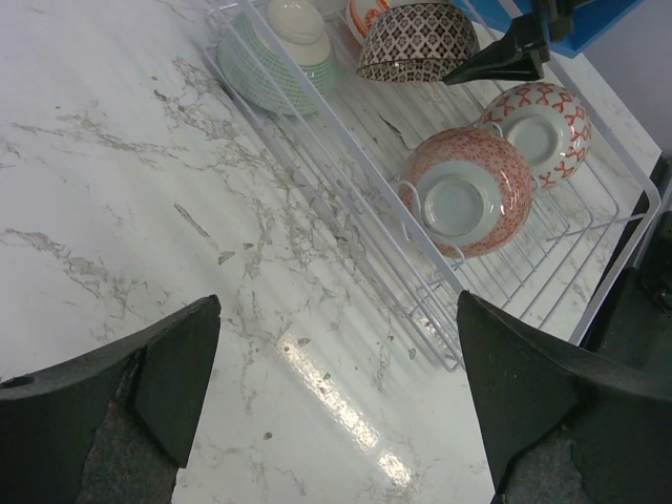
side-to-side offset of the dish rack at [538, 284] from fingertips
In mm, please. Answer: 230 millimeters to the right
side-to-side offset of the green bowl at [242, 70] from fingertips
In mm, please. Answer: 82 millimeters to the left
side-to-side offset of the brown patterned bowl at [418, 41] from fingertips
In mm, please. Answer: 63 millimeters to the right
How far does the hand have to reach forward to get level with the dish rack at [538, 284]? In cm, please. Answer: 19.4 centimeters
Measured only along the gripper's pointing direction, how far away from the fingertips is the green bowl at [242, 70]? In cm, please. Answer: 25.6 centimeters
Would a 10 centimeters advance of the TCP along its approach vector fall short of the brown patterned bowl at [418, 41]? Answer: yes
